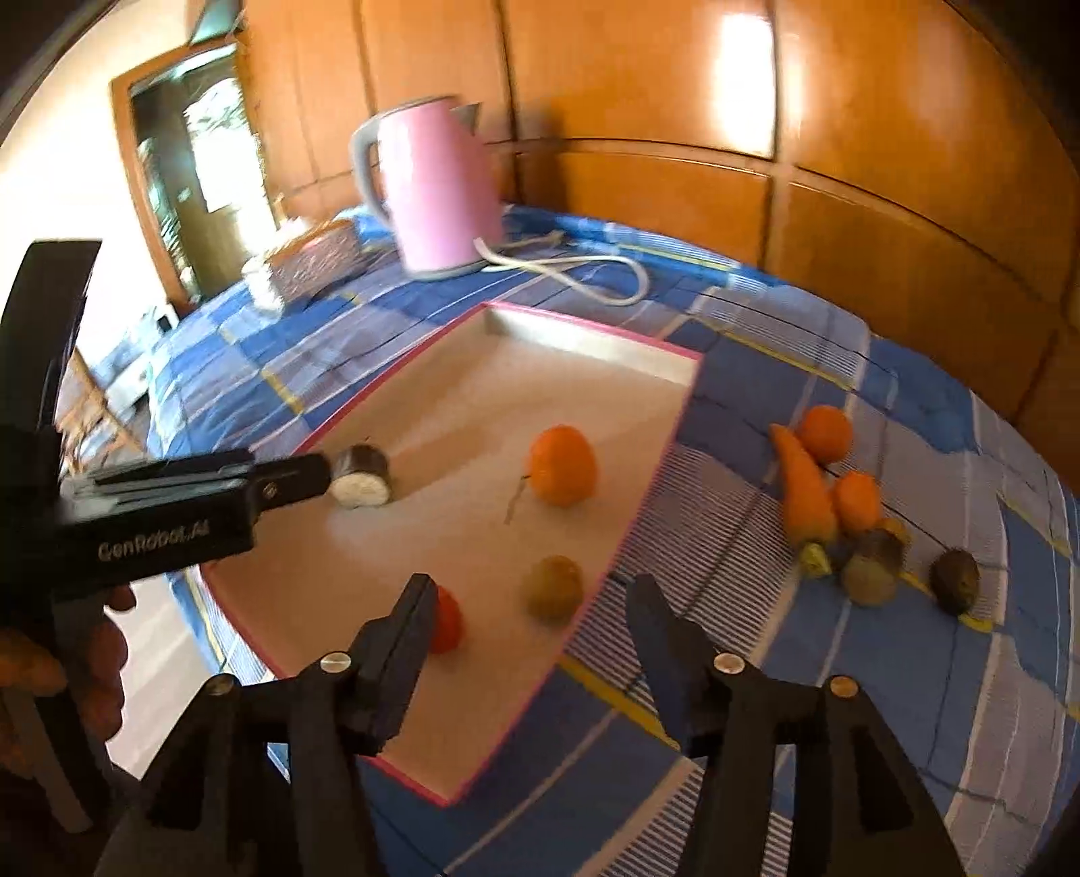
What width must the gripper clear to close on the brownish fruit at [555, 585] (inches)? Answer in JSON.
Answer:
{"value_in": 1.0}
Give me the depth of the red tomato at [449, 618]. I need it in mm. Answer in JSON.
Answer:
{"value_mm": 167}
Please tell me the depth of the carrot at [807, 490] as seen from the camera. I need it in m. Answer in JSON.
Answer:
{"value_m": 0.196}
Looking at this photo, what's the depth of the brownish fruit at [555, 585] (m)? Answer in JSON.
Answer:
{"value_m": 0.170}
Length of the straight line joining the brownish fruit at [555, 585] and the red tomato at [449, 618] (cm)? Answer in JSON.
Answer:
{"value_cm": 4.7}
